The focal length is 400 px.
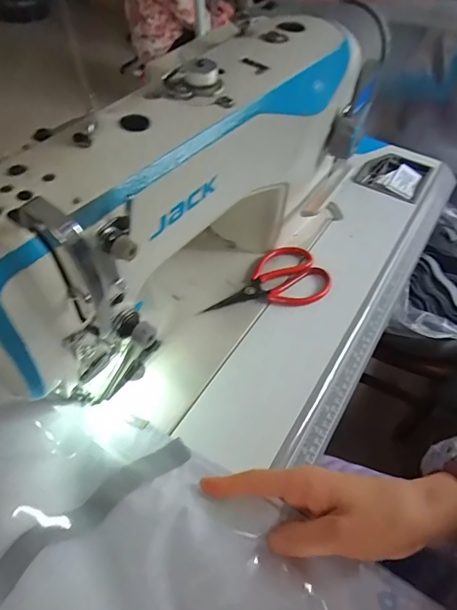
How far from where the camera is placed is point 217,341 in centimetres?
44.6

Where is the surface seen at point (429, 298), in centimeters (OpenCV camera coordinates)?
(37.9, -1.2, 75.8)

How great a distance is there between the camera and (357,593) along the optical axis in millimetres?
296

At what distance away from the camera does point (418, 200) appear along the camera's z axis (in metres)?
0.62

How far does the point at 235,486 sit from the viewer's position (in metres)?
0.32

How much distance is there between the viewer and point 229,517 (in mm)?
316

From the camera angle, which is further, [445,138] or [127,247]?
[445,138]

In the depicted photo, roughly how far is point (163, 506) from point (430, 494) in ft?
0.65

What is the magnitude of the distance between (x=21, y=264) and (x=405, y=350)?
776 millimetres

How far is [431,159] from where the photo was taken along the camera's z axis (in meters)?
0.67

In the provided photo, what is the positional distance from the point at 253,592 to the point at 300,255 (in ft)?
1.20

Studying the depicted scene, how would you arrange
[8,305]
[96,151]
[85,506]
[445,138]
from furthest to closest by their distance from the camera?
[445,138]
[85,506]
[96,151]
[8,305]

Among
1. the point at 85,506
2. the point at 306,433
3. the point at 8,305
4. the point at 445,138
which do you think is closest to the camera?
the point at 8,305

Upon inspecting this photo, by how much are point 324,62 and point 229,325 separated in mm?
272

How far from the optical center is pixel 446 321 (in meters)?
0.68

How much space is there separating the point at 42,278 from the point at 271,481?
22.1 centimetres

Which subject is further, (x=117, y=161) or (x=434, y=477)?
(x=434, y=477)

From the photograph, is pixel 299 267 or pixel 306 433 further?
pixel 299 267

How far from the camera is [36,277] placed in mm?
214

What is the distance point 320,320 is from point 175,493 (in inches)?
13.24

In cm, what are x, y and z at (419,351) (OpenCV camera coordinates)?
(38.5, 9.4, 81.2)

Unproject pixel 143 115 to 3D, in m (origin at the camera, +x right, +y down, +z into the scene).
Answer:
(-0.058, -0.130, 0.275)

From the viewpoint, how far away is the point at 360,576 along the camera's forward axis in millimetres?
302
